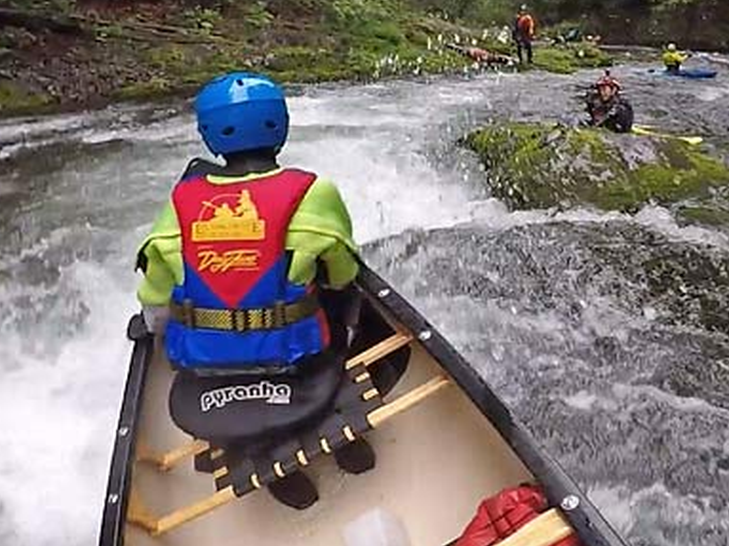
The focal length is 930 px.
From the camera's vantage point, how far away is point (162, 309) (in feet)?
10.1

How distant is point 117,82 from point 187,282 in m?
9.92

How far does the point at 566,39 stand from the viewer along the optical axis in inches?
889

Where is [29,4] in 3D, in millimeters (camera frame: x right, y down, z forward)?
(-4403, -3524, 12521)

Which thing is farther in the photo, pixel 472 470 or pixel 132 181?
pixel 132 181

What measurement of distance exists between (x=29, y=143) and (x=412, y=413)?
750 cm

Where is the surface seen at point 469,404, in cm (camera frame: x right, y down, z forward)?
(36, 45, 313)

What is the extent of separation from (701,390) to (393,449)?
211 centimetres

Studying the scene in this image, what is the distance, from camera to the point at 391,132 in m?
9.71

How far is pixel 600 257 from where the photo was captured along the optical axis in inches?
245

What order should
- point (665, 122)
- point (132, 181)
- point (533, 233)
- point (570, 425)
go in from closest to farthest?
1. point (570, 425)
2. point (533, 233)
3. point (132, 181)
4. point (665, 122)

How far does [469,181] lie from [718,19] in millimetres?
19258

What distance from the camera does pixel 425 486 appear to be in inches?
123

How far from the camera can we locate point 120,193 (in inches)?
313

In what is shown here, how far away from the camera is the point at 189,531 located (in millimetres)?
3029

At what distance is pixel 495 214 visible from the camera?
7134 mm

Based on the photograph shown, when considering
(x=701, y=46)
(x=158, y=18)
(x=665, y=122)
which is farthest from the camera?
(x=701, y=46)

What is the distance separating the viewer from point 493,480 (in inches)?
115

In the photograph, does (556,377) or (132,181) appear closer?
(556,377)

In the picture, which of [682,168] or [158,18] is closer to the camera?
[682,168]

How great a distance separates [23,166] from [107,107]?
2700 millimetres

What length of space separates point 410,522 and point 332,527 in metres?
0.26

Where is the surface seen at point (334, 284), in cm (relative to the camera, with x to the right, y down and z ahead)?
(-10, 4, 299)
